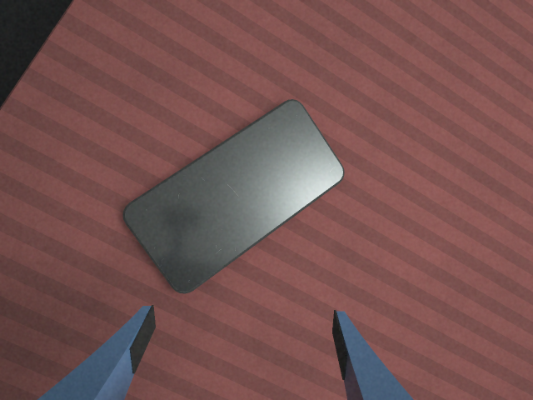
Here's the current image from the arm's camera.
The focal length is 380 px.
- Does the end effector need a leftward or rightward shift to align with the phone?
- left
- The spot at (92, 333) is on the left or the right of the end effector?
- left
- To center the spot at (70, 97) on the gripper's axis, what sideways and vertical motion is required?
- 13.0 cm left; 7.8 cm up
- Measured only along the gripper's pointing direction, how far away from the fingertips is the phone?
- 13.1 cm
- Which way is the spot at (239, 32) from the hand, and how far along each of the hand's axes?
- 1.5 cm left; 12.3 cm up; 18.7 cm forward
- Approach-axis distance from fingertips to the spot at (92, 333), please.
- 8.1 cm
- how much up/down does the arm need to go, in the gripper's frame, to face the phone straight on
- 0.9 cm up
